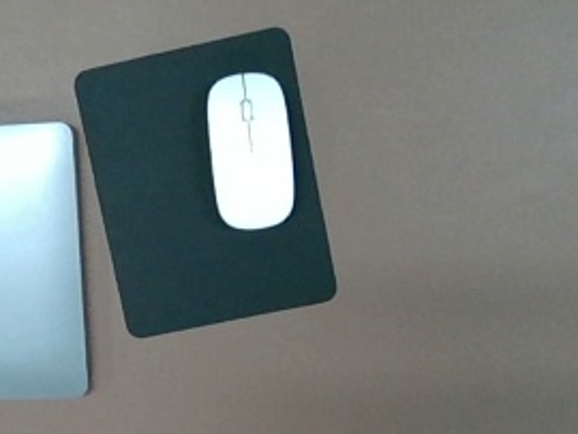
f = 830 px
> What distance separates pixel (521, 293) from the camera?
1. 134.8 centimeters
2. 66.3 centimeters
2
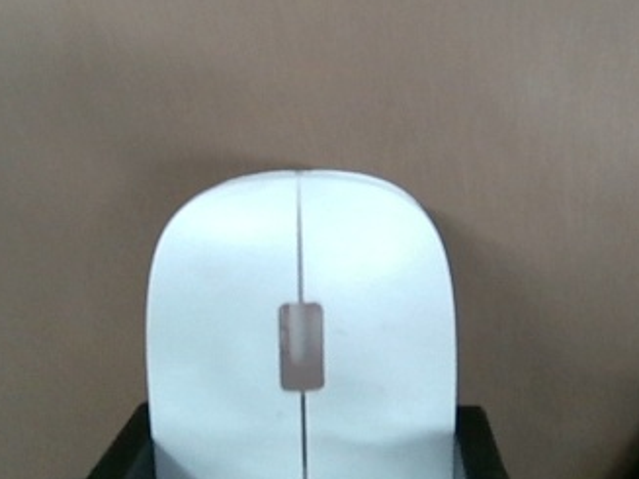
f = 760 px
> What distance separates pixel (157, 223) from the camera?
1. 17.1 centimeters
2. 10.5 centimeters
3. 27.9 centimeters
1
